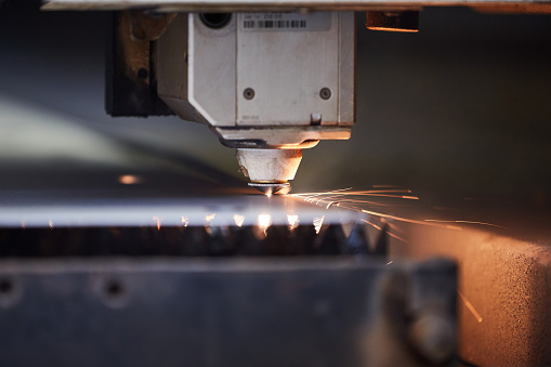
The distance from the camera to the printed label at column 285, row 22 comes out to 0.689 meters.
Straight-line distance, the printed label at column 285, row 22 to pixel column 275, row 181: 0.125 meters.
Pixel column 381, row 75 sits deeper in the scene than the gray metal panel at column 288, row 71, by 0.357 meters.
The laser cutting head at column 263, row 83 is at a depth of 0.690 meters.
Straight-line distance, the laser cutting head at column 263, row 83 to the cylindrical metal part at column 269, row 164: 0.078 meters.
From the lens, the cylindrical metal part at column 269, row 164 is about 0.749 meters away.
From the look of it, pixel column 275, row 181 is 0.762 meters from the camera.
